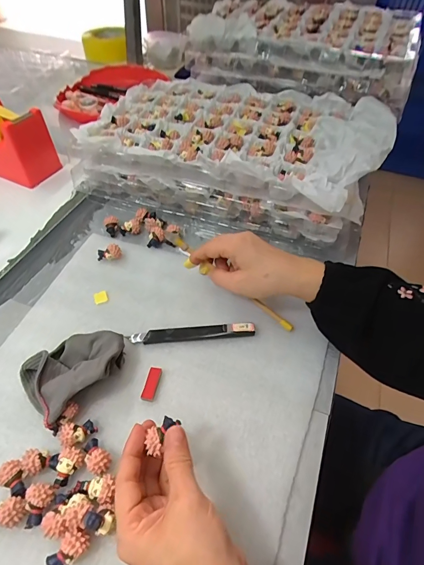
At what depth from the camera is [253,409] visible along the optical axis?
338 millimetres

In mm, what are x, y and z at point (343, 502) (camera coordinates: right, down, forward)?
(164, 274, 435)

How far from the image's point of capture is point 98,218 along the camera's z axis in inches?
21.20

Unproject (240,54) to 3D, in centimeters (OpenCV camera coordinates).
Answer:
(5.8, -45.4, 69.6)

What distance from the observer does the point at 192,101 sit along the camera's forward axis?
620 mm

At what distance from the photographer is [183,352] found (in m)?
0.377

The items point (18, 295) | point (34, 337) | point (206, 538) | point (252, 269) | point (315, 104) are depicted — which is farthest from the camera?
point (315, 104)

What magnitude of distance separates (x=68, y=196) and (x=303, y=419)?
1.578 ft

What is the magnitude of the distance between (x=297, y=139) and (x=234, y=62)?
1.040 ft

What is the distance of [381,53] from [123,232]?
1.708 feet

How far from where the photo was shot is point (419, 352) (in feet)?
1.101

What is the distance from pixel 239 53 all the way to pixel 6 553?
0.823m

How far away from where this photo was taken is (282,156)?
479 mm

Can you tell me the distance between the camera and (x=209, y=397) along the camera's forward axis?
13.58 inches

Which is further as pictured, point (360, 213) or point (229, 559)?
point (360, 213)

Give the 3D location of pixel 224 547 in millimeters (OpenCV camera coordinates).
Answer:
(8, 167, 220)

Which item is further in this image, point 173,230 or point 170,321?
point 173,230

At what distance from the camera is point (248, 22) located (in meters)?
0.661

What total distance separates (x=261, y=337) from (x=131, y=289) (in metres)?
0.171

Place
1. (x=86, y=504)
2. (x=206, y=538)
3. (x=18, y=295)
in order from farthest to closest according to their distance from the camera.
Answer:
(x=18, y=295) → (x=86, y=504) → (x=206, y=538)

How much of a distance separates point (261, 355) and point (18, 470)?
0.242 meters

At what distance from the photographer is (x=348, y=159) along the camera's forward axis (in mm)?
454

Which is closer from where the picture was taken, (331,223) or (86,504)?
(86,504)
